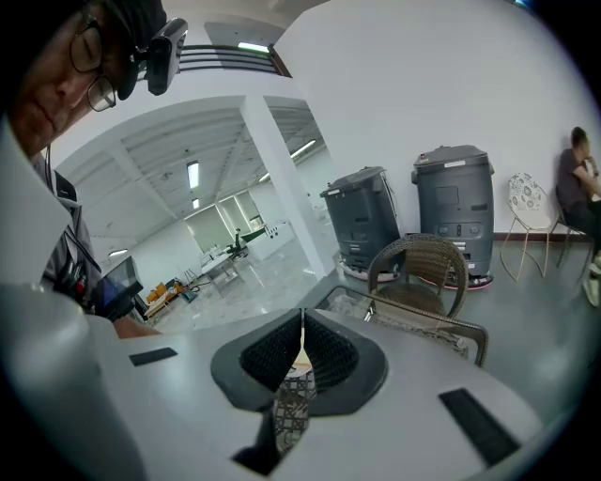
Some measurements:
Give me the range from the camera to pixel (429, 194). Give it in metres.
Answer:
0.780 m
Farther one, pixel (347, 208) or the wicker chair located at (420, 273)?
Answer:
pixel (347, 208)
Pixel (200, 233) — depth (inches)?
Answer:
205.1 in
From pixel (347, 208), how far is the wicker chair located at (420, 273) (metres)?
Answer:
0.793 m
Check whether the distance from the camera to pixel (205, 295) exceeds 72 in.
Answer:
yes
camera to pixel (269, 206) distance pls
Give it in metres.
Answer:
5.637 m
